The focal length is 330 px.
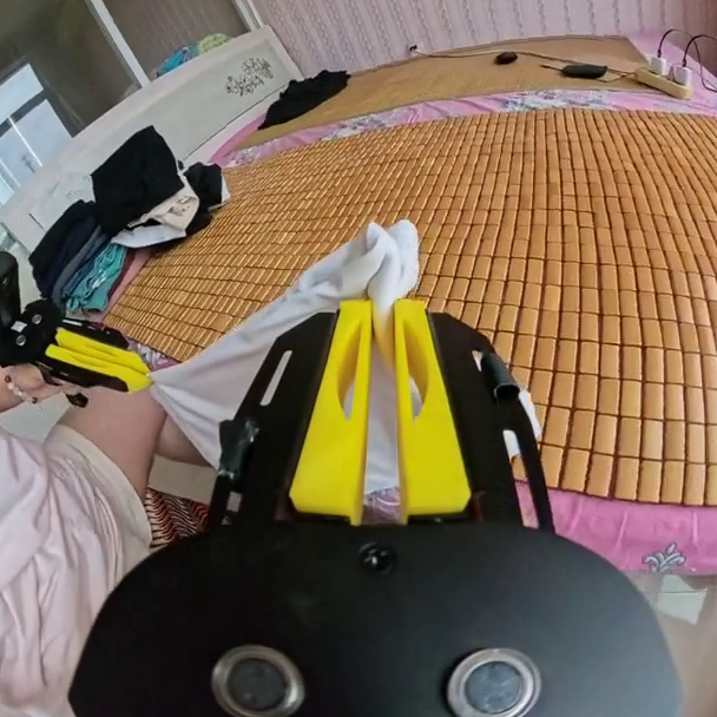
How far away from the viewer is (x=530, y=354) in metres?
0.354

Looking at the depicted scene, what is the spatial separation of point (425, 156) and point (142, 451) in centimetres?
88.2

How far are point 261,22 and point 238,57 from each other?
0.393m

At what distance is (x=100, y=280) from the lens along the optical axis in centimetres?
86.4

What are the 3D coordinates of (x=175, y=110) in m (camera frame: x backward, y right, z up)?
(-1.256, -0.997, 1.234)

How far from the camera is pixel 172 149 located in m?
1.318

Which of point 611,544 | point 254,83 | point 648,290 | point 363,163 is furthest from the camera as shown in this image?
point 254,83

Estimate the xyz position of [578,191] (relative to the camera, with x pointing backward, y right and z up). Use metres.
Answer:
(-0.435, 0.376, 0.270)

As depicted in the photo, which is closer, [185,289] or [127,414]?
[127,414]

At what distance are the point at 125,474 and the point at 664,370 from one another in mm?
785

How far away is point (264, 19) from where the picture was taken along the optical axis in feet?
4.434

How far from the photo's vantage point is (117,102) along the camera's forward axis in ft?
3.745

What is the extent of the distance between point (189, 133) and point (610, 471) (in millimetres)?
2042

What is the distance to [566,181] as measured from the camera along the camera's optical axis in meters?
0.457

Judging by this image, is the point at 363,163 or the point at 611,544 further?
the point at 363,163

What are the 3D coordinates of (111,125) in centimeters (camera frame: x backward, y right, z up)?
(-106.6, -122.5, 103.6)

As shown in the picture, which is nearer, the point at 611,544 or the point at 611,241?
the point at 611,544

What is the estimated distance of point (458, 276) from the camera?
452 millimetres

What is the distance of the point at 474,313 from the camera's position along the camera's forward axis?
0.411 metres

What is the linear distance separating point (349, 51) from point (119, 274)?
1810mm

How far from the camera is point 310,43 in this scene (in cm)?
144.7

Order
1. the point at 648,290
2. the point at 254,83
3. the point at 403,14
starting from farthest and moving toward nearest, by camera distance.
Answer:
the point at 254,83
the point at 403,14
the point at 648,290

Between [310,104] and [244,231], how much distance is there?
1077mm
